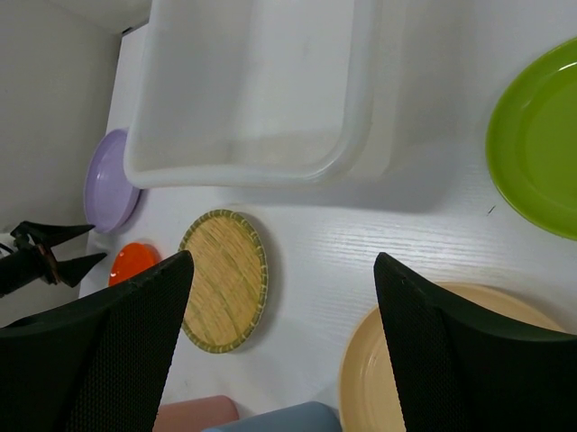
Looking at this image, is the white plastic bin at (259, 89) placed to the right or the left of the lime green plate at (532, 134)?
A. left B. right
-> A.
Taking the lime green plate at (532, 134) as the fixed target, in which direction, right or left, must the woven lattice plate at (227, 299) travel within the frame?
A. left B. right
-> B.
To put the woven lattice plate at (227, 299) where the tan plate at (370, 402) is, should it go right or left in the photo?
A. right B. left
-> A.
With a forward move of 0.32 m, do the fingertips end up beyond where they'd be level with the lime green plate at (532, 134)?
A. Yes B. No
-> A.
The white plastic bin at (259, 89) stays where it is. Does the woven lattice plate at (227, 299) need to move up or down in the image to get there?
A. down B. up
-> B.
To get to the lime green plate at (532, 134), what vertical direction in the photo does the tan plate at (370, 402) need to move in?
A. up B. down
-> A.
